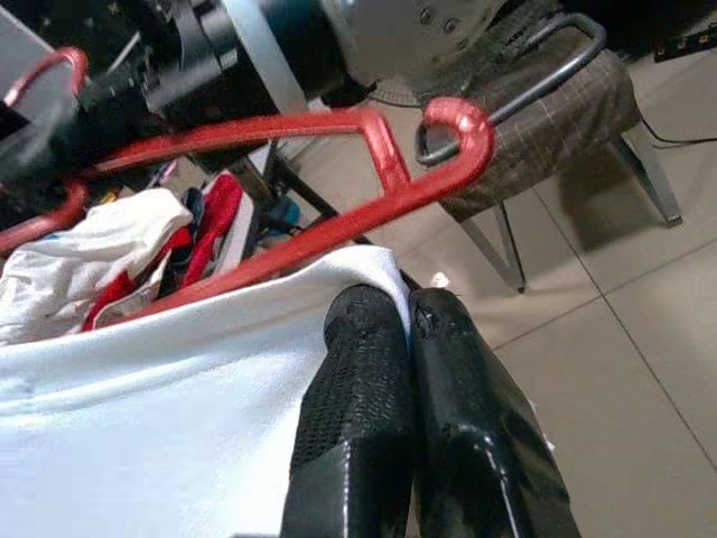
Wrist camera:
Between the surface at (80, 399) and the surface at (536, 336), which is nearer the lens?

the surface at (80, 399)

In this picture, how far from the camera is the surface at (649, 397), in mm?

834 mm

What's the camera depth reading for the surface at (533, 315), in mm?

1089 mm

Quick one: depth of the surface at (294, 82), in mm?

148 mm

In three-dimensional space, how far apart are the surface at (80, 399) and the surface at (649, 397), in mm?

957 mm

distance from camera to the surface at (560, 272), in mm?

1113 mm

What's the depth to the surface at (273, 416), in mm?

104 mm

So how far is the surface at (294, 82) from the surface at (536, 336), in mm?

1025 mm

